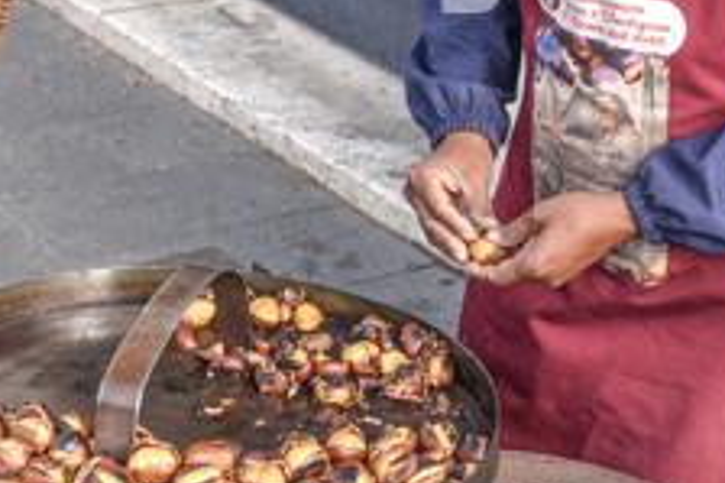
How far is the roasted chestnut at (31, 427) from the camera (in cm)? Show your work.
Edges: (33, 404), (33, 456)
Actual size ≈ 5.7 cm
Size in pixels = 456 − 404 = 52 px
Focal length ≈ 2310 px
Distance = focal length × actual size / size in pixels = 2310 × 5.7 / 52 = 253.2 cm
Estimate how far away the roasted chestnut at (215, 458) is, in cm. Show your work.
Edges: (183, 451), (239, 458)
Actual size ≈ 6.2 cm
Size in pixels = √((239 − 183)² + (458 − 451)²) = 56 px
Distance = focal length × actual size / size in pixels = 2310 × 6.2 / 56 = 255.8 cm
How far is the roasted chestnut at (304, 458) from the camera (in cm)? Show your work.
Edges: (280, 464), (325, 446)
Actual size ≈ 5.3 cm
Size in pixels = √((325 − 280)² + (464 − 446)²) = 48 px
Distance = focal length × actual size / size in pixels = 2310 × 5.3 / 48 = 255.1 cm
